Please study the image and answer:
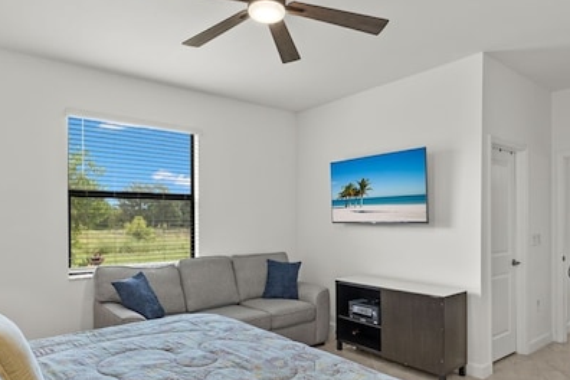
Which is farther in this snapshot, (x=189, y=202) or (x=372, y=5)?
(x=189, y=202)

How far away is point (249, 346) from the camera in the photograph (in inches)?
79.2

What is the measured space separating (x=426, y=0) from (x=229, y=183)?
2773 mm

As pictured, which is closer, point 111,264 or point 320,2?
point 320,2

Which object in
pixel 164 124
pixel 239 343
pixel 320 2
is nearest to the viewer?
pixel 239 343

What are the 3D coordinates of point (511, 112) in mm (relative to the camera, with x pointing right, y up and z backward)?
(2074, 690, -3890)

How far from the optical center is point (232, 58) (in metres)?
3.60

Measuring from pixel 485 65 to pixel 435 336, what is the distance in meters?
2.27

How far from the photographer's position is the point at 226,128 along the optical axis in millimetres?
4769

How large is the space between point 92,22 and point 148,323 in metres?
2.07

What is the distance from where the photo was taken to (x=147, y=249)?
13.8ft

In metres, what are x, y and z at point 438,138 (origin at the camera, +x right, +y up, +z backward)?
(1.40, 0.45, -3.86)

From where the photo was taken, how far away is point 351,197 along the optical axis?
4.49m

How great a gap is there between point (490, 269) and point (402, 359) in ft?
3.53

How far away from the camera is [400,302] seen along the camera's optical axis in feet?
11.8

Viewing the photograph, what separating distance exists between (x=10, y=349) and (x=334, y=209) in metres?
3.70

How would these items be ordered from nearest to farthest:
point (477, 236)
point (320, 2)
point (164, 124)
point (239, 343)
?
point (239, 343)
point (320, 2)
point (477, 236)
point (164, 124)

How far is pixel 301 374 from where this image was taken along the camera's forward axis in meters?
1.66

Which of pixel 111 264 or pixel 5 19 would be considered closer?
pixel 5 19

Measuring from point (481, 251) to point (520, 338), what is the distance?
4.34ft

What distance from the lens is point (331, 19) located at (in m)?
2.34

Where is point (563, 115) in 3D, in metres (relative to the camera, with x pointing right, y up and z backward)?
(2.89, 0.75, -4.41)

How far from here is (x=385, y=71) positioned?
398 cm
